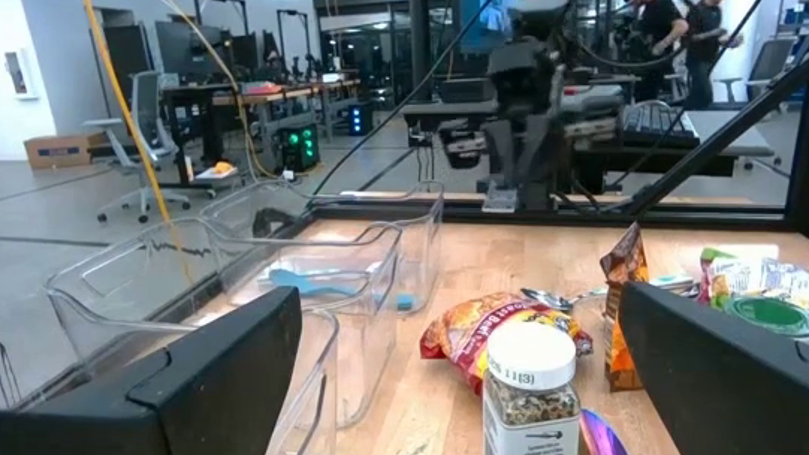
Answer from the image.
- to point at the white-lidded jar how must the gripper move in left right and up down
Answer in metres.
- Right: 0.048 metres; down: 0.112 metres.
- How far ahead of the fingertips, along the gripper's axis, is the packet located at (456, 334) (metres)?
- 0.252 metres.
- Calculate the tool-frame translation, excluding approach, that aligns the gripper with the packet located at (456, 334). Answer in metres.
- Right: 0.026 metres; down: 0.178 metres.
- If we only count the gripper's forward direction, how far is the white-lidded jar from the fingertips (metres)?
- 0.098 metres.
